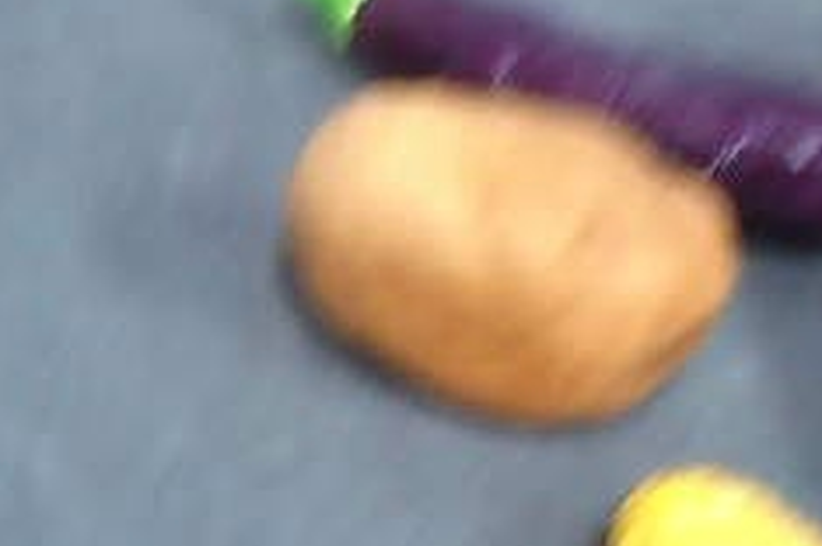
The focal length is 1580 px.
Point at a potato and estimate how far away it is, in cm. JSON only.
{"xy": [512, 250], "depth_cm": 30.4}
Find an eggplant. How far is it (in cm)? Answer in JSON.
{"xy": [806, 162], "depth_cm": 38.9}
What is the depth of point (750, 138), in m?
0.39
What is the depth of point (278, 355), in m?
0.34
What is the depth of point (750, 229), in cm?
41.7
